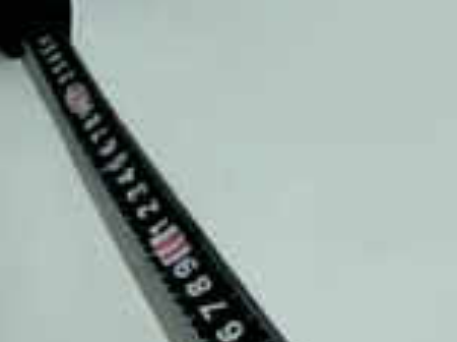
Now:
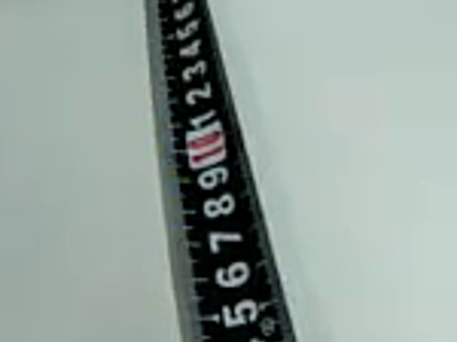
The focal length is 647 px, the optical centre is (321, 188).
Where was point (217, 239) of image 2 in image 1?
[207, 310]
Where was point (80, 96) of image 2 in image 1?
[33, 227]
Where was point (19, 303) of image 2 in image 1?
out of view
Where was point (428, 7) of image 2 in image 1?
[295, 107]
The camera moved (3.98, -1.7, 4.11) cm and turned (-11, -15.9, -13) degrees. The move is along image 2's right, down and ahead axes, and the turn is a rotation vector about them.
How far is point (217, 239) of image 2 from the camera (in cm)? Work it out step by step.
In image 1: (207, 310)
Lens distortion: small
Without the rotation = (207, 310) rotated by (11, 15.9, 13) degrees = (377, 176)
Shift in x = 377 − 217 = 160 px
Pixels from centre = 377 − 321 = 56 px
Depth = (focal length × move right − pixels from centre × move ahead) ÷ shift = (647 × 3.98 − 56 × 4.11) ÷ 160 = (2575.06 − 230.16) ÷ 160 = 2344.9 ÷ 160 = 14.7 cm
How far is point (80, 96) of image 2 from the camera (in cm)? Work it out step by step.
In image 1: (33, 227)
Lens distortion: too large to triangulate
Depth ≈ 19.6 cm
